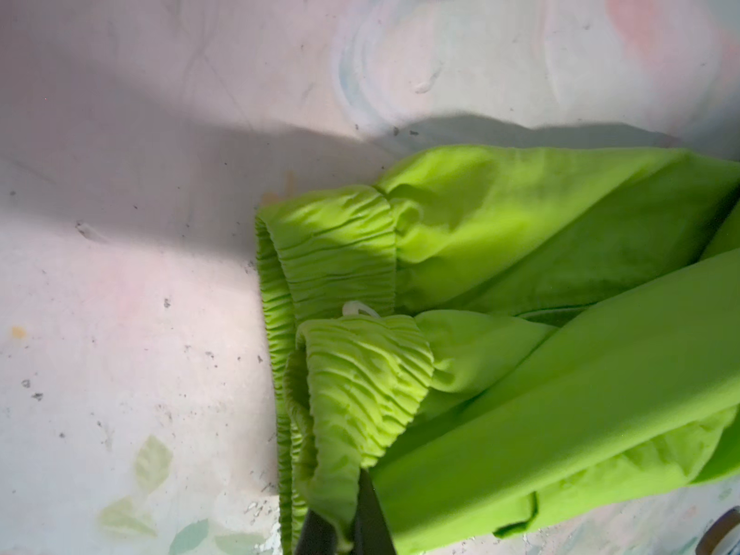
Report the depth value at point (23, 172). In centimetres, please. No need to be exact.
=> 10 centimetres, roughly.
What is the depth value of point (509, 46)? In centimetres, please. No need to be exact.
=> It's about 16 centimetres away.
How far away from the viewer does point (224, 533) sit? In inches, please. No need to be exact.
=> I'd estimate 6 inches.
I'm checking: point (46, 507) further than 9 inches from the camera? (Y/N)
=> N.
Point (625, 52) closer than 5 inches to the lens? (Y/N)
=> N.
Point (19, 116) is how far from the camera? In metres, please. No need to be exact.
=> About 0.09 metres.
